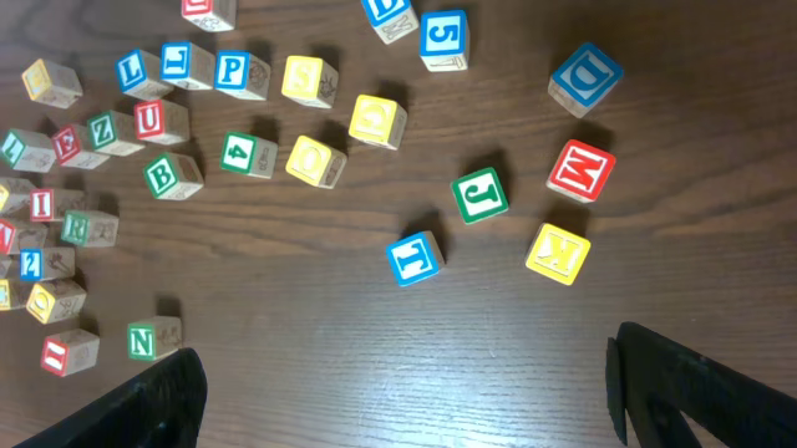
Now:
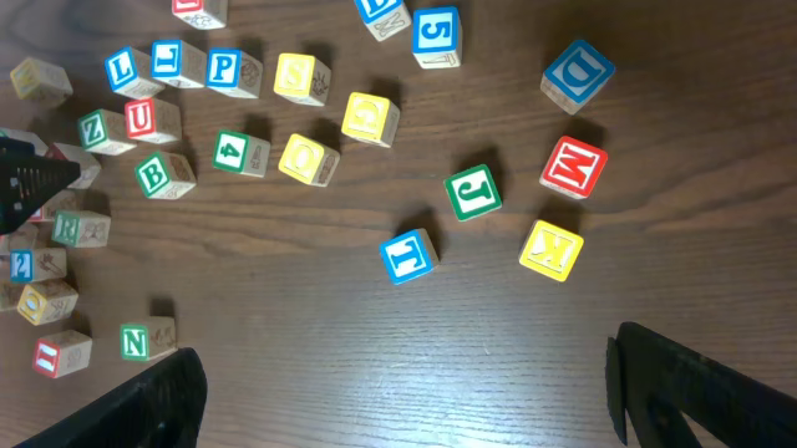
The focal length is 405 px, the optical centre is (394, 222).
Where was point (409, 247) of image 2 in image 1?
[415, 249]
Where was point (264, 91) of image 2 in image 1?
[272, 93]
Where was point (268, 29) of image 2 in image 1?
[276, 31]
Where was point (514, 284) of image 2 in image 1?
[521, 287]
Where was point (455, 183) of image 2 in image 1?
[461, 186]
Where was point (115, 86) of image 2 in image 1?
[124, 87]
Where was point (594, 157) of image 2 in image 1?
[602, 161]
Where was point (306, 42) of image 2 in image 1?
[314, 45]
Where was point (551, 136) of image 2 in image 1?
[558, 139]
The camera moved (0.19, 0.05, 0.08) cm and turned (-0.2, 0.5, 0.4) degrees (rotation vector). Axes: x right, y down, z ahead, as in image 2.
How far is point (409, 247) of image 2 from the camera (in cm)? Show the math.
Same point in image 1: (415, 249)
Lens distortion: small
Corrected for the turn = (415, 249) rotated by (0.2, -0.5, -0.4) degrees = (412, 247)
Shift in x = 412 - 409 = 3 px, too small to triangulate
Estimated depth ~ 27.5 cm
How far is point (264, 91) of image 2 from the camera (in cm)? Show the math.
Same point in image 1: (272, 93)
Lens distortion: small
Corrected for the turn = (272, 93) rotated by (0.2, -0.5, -0.4) degrees = (267, 92)
Shift in x = 267 - 264 = 3 px, too small to triangulate
Estimated depth ~ 33.9 cm
